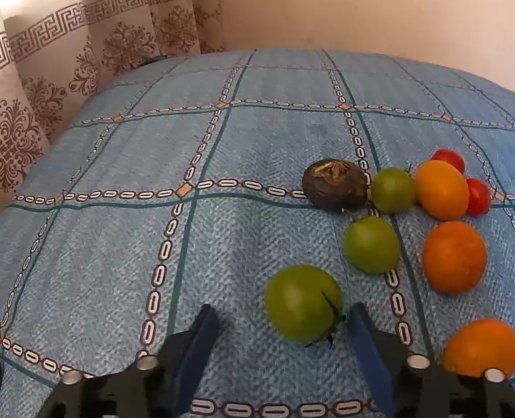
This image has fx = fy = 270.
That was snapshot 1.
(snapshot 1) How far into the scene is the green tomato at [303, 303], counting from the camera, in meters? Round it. 0.10 m
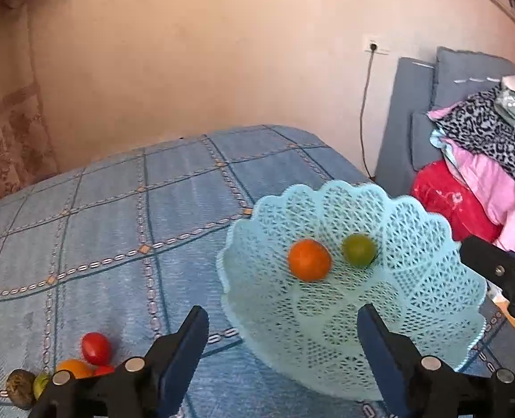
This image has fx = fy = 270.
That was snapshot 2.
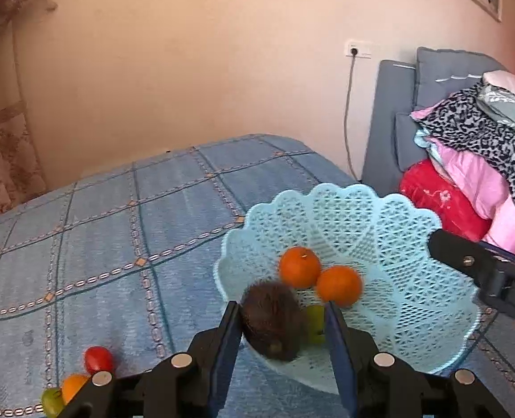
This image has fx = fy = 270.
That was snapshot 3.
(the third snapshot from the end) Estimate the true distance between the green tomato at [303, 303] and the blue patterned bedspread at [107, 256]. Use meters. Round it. 0.12 m
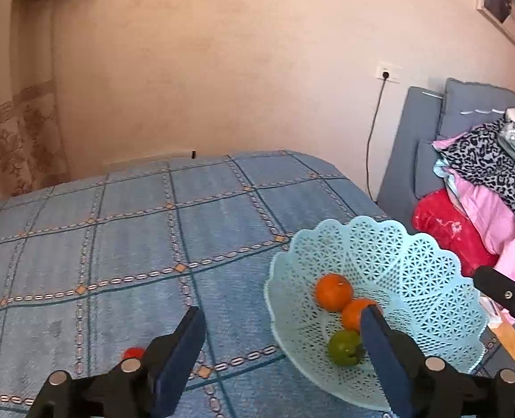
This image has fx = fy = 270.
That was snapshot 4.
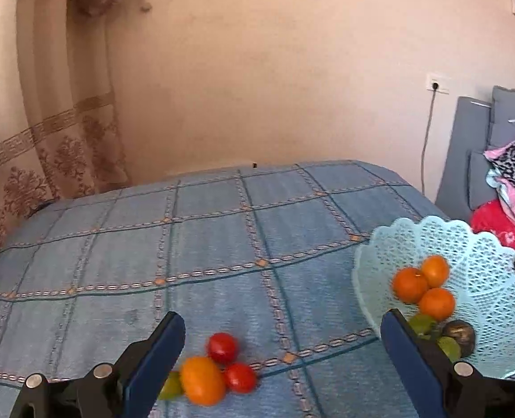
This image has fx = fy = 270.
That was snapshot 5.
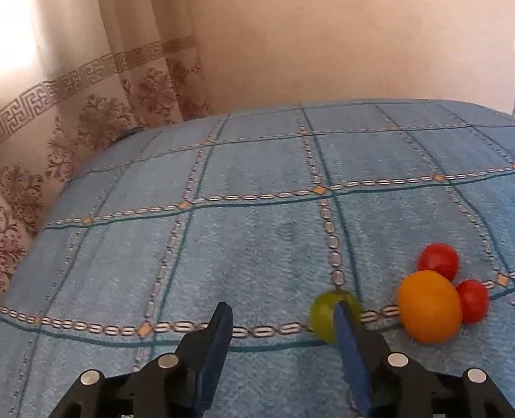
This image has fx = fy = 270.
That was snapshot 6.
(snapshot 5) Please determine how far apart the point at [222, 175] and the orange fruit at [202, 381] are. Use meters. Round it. 0.42 m
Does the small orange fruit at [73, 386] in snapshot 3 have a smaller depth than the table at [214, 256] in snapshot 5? Yes
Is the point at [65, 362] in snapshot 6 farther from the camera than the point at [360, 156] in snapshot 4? No
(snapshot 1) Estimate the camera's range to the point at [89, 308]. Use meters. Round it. 0.13 m
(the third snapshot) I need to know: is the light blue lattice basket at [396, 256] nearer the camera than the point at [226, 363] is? No
